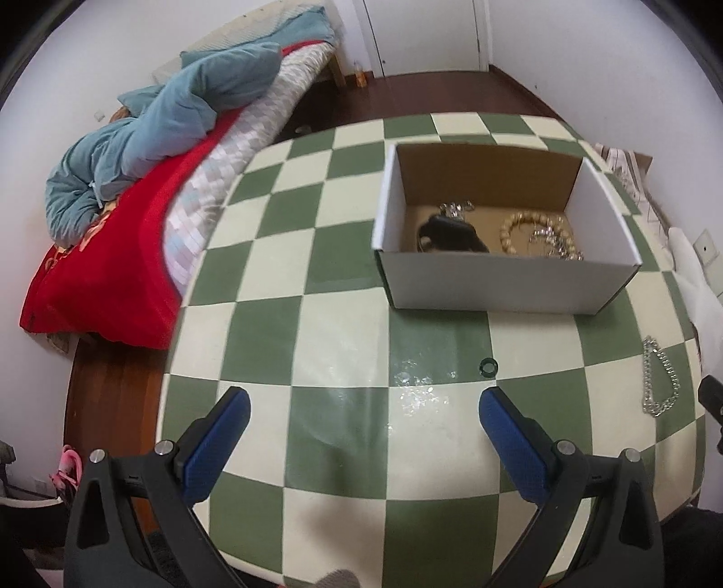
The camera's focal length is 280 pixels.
far object the point at column 292, row 220 vs the point at column 377, row 395: The point at column 292, row 220.
camera range to the point at column 330, row 377: 202 mm.
closer to viewer the point at column 344, row 259 vs the point at column 265, row 481: The point at column 265, row 481.
the point at column 363, row 348 z-depth: 207 mm.
the point at column 586, row 378 z distance from camera: 153 mm.
